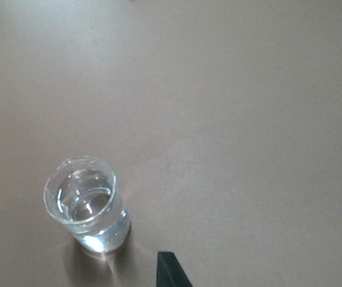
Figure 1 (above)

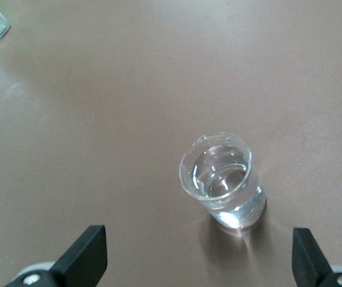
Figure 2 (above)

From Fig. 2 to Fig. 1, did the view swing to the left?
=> No.
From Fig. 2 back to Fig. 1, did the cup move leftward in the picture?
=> Yes.
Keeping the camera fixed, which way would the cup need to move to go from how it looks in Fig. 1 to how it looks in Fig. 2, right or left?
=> Right.
